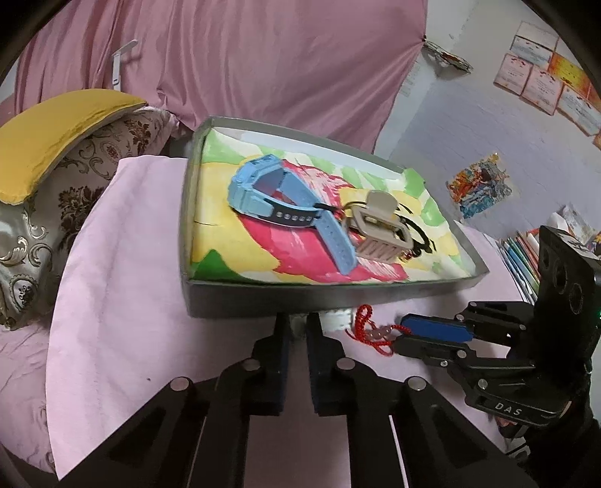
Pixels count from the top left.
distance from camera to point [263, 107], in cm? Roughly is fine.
The depth is 102 centimetres.
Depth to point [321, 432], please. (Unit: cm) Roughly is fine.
Roughly 10 centimetres from the viewpoint.
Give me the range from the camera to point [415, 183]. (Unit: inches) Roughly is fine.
Looks like 14 inches.
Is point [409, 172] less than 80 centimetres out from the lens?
yes
